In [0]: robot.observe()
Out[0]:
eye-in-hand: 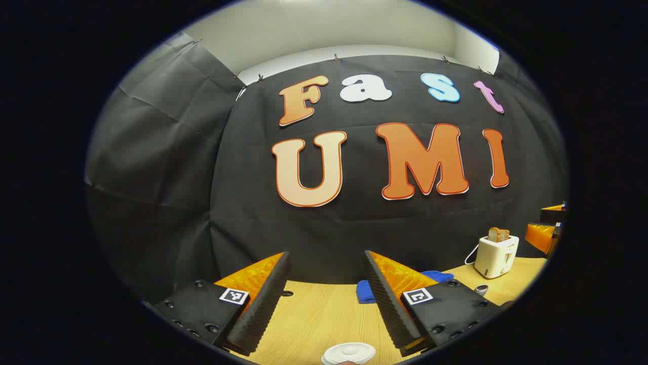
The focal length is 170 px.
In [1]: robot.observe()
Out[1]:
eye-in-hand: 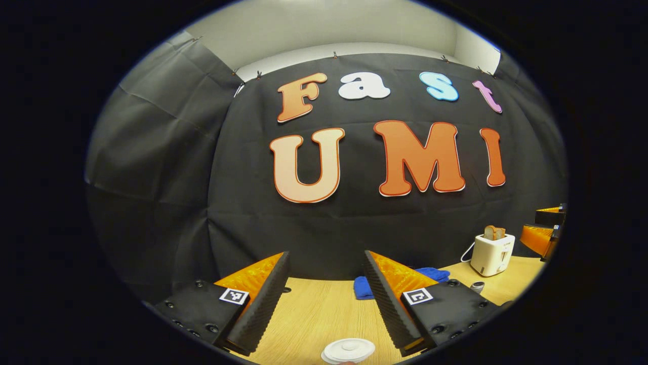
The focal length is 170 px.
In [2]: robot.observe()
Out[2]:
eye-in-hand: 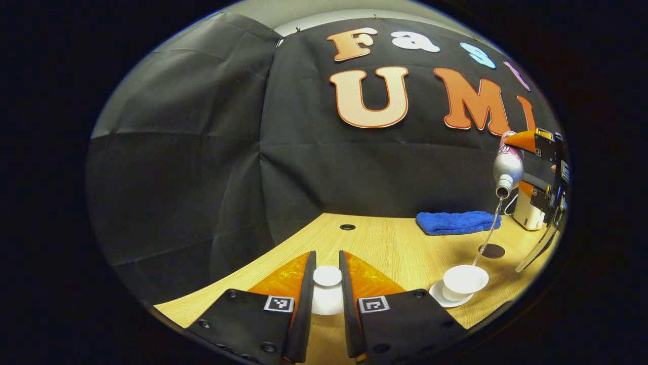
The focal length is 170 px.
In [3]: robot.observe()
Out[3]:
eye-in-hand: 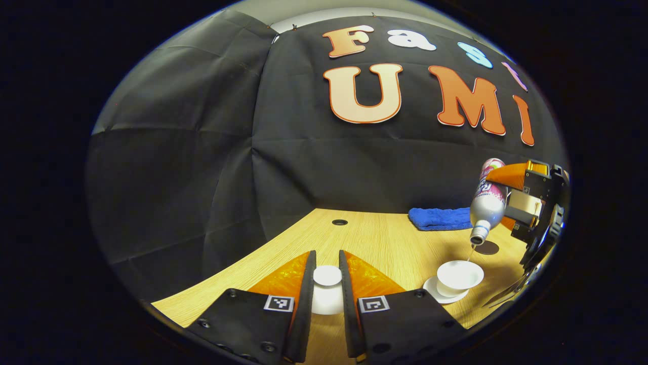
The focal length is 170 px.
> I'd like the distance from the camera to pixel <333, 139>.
0.634 meters.
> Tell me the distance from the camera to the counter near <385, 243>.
0.393 meters.
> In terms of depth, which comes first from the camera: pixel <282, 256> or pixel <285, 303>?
Pixel <285, 303>.
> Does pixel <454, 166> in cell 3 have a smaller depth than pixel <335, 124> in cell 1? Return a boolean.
True
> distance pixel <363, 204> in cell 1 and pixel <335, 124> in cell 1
0.382 meters.
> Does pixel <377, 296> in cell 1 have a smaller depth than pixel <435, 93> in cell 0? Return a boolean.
True
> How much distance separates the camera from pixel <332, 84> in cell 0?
0.677 meters.
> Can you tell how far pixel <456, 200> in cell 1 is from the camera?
0.439 meters.
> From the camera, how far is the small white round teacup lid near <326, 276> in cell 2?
0.099 meters.
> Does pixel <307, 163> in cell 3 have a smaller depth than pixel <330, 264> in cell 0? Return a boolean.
False
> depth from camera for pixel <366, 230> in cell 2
0.541 meters.
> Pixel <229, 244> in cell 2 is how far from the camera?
0.473 meters.
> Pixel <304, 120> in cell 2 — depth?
0.652 meters.
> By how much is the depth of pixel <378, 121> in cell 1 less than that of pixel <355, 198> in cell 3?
0.094 meters.
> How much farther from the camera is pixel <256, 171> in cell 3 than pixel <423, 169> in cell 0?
0.169 meters.
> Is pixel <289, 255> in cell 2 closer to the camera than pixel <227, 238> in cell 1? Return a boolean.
True
